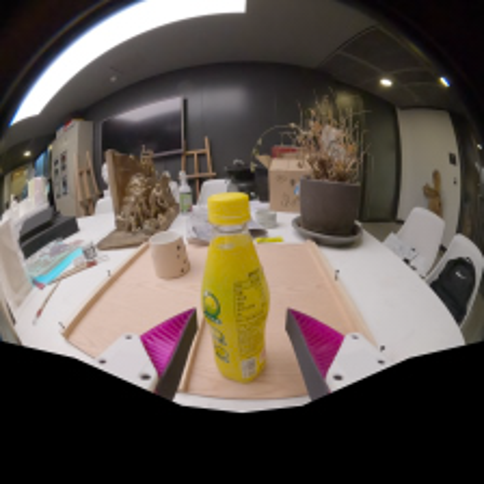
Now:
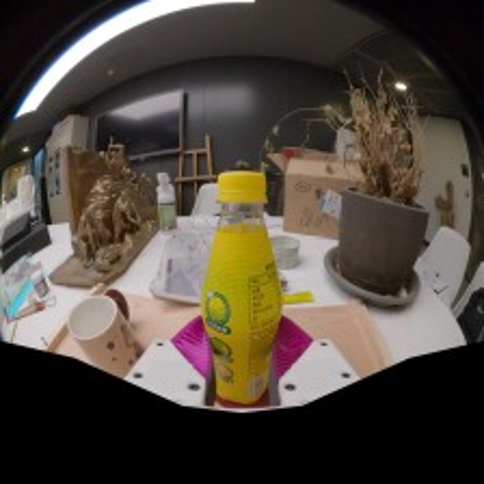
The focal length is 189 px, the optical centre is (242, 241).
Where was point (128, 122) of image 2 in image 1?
[133, 125]
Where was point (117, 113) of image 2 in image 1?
[122, 117]
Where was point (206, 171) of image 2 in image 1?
[206, 169]
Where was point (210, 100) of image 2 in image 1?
[208, 104]
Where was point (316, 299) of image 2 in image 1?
[285, 240]
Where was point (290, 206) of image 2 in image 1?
[273, 193]
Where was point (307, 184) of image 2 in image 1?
[284, 176]
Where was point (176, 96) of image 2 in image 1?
[176, 101]
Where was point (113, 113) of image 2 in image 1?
[117, 117]
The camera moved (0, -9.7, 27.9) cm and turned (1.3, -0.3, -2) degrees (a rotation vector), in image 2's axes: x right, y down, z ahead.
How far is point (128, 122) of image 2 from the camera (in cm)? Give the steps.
Same point in image 1: (133, 125)
Lens distortion: too large to triangulate
Depth by eye ~ 183.2 cm
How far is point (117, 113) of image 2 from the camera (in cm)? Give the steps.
Same point in image 1: (122, 117)
Lens distortion: too large to triangulate
Depth by eye ~ 175.5 cm
